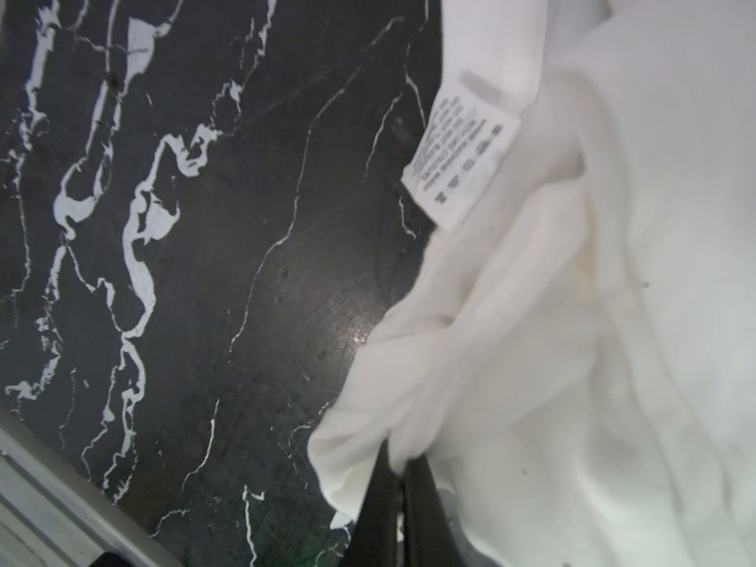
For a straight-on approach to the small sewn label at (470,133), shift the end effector 2.0 cm right and 8.1 cm up.
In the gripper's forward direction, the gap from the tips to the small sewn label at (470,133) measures 3.9 cm.
